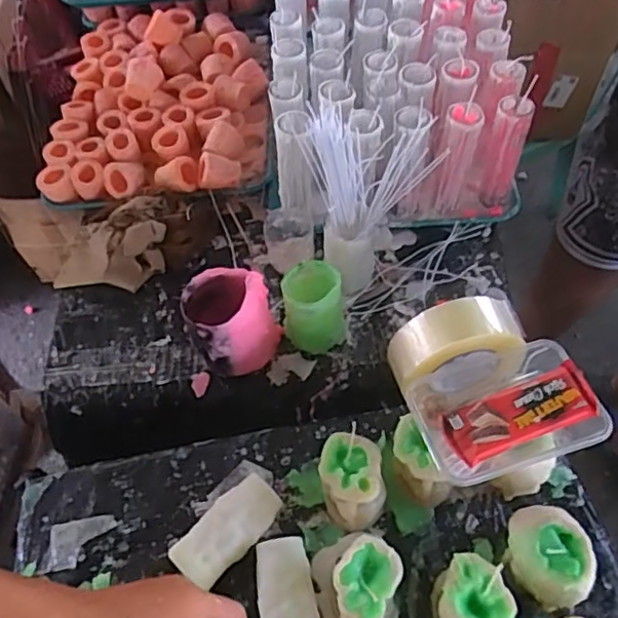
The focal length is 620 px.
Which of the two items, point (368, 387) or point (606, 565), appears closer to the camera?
point (606, 565)

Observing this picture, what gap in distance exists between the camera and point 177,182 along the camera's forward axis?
858mm

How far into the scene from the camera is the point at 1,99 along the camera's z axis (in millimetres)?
1418

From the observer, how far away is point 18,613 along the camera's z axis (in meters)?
0.40

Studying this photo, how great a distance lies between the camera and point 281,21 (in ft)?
2.81

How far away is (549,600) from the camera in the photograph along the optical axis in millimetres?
531

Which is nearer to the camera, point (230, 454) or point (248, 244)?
point (230, 454)

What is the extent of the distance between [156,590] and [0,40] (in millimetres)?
1477

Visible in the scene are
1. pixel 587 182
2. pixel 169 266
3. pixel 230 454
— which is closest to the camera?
pixel 230 454

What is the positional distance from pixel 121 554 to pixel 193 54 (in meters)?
0.76

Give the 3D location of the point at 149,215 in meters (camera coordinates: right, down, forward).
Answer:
(-0.211, -0.124, 0.821)

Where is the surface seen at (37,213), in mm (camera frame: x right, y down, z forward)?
(-622, -220, 1420)

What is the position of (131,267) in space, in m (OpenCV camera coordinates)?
(-0.230, -0.054, 0.806)

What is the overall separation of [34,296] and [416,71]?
3.993ft

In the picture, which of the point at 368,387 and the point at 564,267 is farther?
the point at 564,267

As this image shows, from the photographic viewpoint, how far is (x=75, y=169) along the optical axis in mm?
864

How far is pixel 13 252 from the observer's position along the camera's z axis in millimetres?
1554

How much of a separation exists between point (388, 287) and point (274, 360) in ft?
0.57

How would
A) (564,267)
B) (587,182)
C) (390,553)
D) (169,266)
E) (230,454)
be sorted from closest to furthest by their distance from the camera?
(390,553) → (230,454) → (169,266) → (587,182) → (564,267)

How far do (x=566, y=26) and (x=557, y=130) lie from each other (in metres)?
0.24

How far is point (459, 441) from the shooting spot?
1.788 ft

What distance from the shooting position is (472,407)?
1.837 feet

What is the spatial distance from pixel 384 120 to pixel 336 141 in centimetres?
10.1
